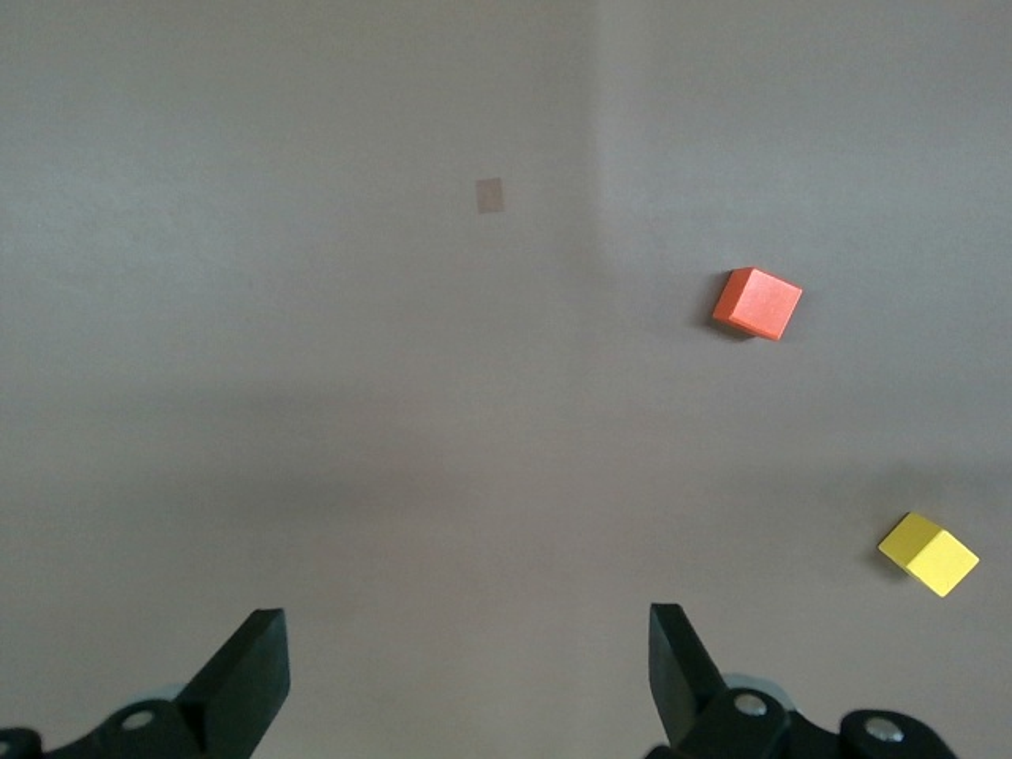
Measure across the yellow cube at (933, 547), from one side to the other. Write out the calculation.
Real size ≈ 5.0 cm
Opposite edges: (911, 575), (946, 532)
Apparent size = √((946 - 911)² + (575 - 532)²) = 55 px
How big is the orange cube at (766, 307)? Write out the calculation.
Real size ≈ 5.9 cm
Opposite edges: (725, 289), (789, 317)
Apparent size = √((789 - 725)² + (317 - 289)²) = 70 px
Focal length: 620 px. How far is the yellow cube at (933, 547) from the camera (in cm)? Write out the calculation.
Distance from the camera = focal length × real size / apparent size = 620 × 5.0 / 55 = 56.4 cm
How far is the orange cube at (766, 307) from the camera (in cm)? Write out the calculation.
Distance from the camera = focal length × real size / apparent size = 620 × 5.9 / 70 = 52.3 cm
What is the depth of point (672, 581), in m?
0.611
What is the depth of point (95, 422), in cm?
58.4
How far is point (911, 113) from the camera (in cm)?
54.4
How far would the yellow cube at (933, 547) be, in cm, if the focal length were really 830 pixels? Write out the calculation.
Distance from the camera = focal length × real size / apparent size = 830 × 5.0 / 55 = 75.5 cm
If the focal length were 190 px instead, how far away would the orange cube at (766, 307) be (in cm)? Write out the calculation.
Distance from the camera = focal length × real size / apparent size = 190 × 5.9 / 70 = 16.0 cm
